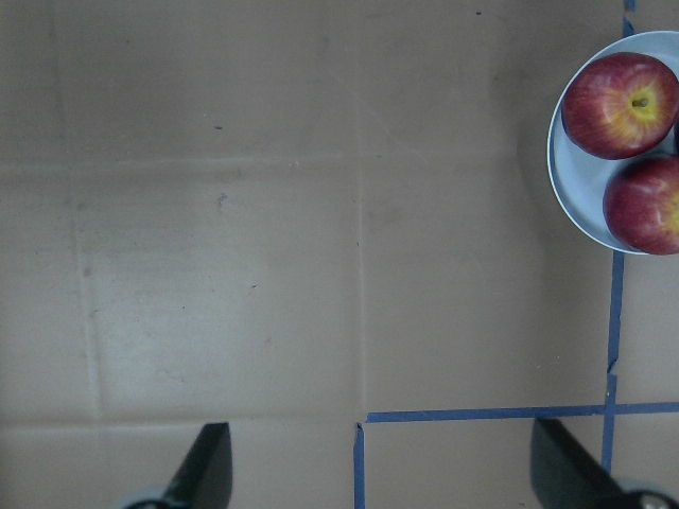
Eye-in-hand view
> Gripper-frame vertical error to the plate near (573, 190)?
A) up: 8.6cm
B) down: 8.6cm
A
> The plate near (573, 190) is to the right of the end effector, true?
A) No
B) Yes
B
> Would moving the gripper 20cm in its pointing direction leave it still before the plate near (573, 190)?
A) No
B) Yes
B
